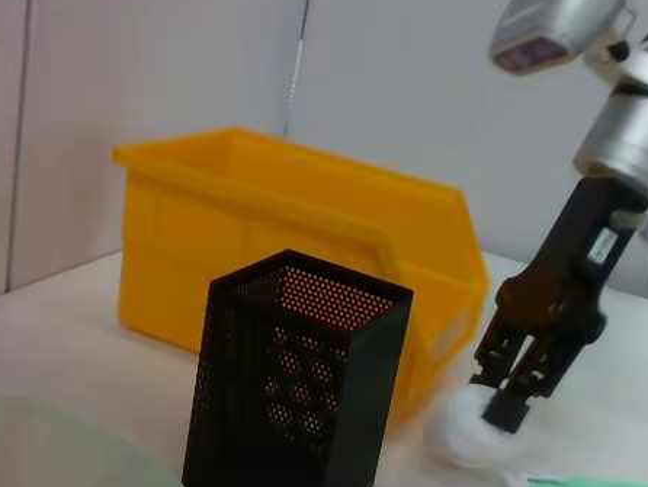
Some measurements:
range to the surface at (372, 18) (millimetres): 891
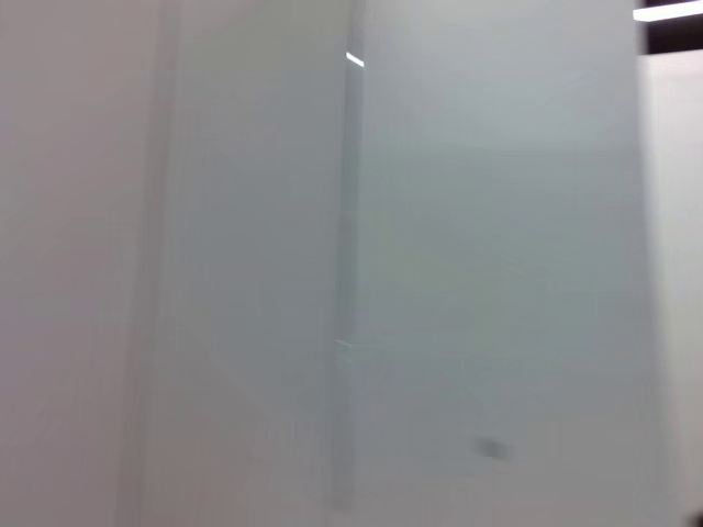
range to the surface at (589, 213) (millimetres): 847
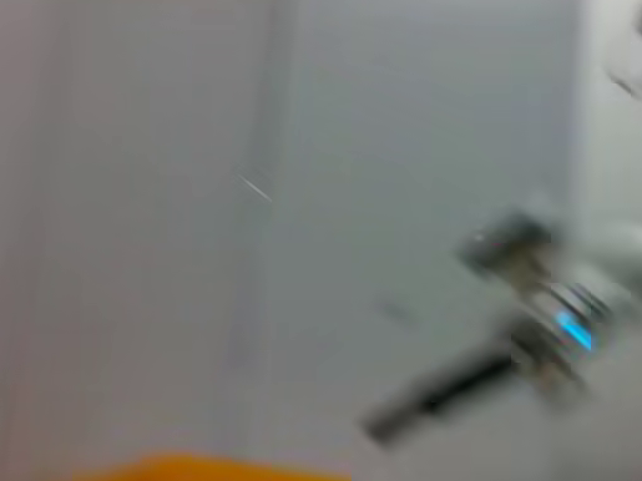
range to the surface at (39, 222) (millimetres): 632
